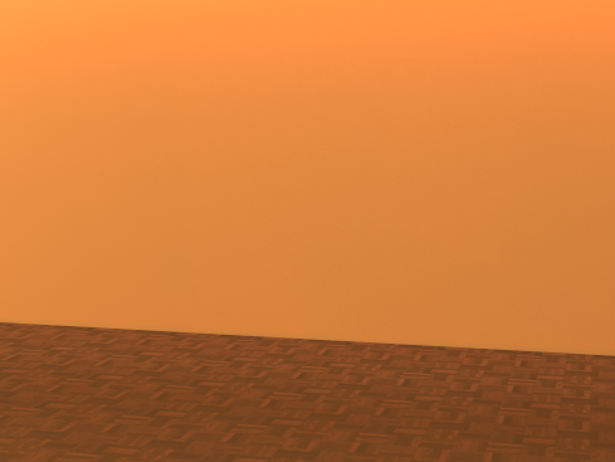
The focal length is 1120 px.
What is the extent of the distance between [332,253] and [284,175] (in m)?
0.42

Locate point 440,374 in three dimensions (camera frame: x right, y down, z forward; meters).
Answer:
(0.53, 0.57, 4.49)

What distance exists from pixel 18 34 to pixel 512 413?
9.80 ft

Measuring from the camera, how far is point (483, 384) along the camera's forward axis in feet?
14.2

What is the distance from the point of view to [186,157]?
5197 millimetres

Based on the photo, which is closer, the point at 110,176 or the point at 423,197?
the point at 423,197

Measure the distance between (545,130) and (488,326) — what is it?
0.89m

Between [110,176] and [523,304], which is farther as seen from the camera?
[110,176]

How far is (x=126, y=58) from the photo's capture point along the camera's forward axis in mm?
5217

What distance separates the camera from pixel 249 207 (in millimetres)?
5144

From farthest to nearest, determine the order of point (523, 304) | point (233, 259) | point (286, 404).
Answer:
point (233, 259) > point (523, 304) > point (286, 404)

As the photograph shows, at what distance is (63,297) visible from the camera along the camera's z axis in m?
5.44

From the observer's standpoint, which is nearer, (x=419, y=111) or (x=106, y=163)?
(x=419, y=111)

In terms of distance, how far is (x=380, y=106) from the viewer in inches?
194

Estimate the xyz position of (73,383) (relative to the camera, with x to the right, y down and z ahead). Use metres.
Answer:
(-0.90, 0.58, 4.36)

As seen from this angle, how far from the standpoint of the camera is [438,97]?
16.0ft

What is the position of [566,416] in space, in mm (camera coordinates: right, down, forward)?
(898, 638, 3907)

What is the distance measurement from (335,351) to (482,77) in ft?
4.44

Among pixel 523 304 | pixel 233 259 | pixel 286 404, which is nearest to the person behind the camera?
pixel 286 404

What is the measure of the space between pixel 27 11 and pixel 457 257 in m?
2.35

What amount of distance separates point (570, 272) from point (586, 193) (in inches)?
13.8

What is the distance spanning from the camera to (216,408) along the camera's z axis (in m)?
4.01

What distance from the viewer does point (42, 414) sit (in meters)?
3.93
